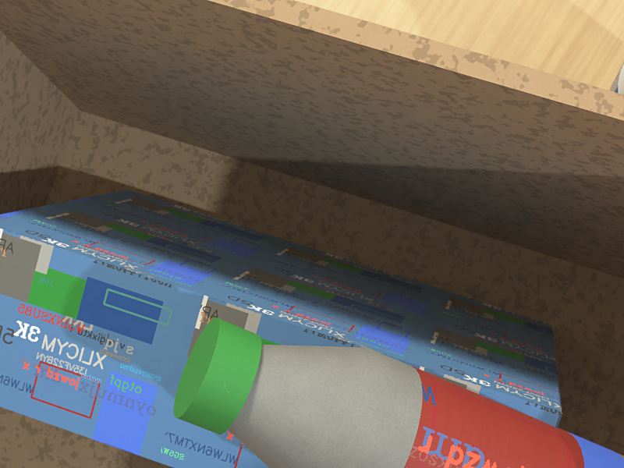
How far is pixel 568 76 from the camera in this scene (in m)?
0.546

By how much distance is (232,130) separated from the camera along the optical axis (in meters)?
0.493

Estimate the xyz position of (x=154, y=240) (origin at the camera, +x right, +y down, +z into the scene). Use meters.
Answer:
(-0.058, 0.002, 0.439)

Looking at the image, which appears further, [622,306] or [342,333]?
[622,306]

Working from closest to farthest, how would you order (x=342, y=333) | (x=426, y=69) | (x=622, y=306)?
(x=426, y=69) → (x=342, y=333) → (x=622, y=306)

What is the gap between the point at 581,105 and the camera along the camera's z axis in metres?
0.319

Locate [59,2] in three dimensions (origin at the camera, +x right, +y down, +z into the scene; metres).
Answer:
(-0.082, -0.075, 0.388)

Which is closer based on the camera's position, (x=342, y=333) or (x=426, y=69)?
(x=426, y=69)

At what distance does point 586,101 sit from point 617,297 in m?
0.222

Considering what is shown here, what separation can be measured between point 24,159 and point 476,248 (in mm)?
202

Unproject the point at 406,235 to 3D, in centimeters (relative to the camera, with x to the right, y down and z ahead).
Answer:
(4.3, 0.1, 53.7)

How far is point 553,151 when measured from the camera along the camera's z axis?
367 mm

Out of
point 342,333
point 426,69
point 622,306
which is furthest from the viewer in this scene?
point 622,306

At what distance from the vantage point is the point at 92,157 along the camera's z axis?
557 millimetres

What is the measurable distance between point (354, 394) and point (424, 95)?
0.303 feet

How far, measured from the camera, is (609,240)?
1.512 ft

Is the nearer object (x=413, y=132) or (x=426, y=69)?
(x=426, y=69)

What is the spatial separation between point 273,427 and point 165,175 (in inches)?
9.75

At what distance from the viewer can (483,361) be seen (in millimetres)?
398

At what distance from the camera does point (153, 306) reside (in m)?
0.380

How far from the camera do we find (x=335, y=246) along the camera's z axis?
539 millimetres

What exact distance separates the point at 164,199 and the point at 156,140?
2.8 cm

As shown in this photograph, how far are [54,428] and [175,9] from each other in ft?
0.822
